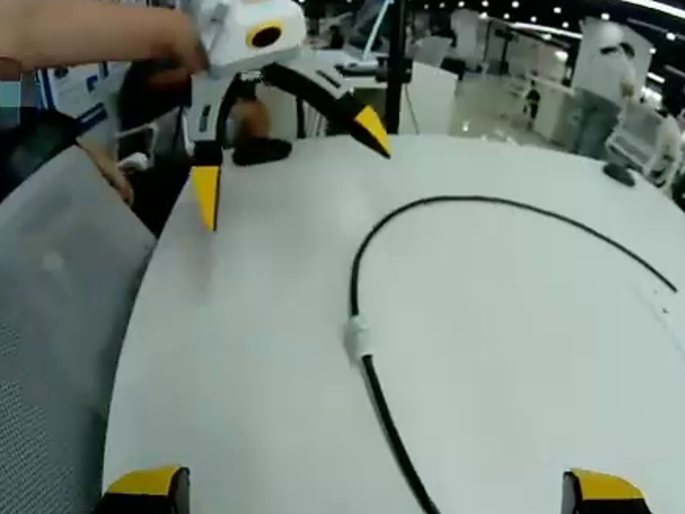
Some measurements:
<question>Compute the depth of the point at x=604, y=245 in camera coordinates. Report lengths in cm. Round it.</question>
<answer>34 cm</answer>
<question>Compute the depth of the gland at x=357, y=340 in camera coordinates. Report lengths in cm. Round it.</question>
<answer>24 cm</answer>
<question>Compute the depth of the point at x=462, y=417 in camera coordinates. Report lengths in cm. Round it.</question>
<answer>19 cm</answer>
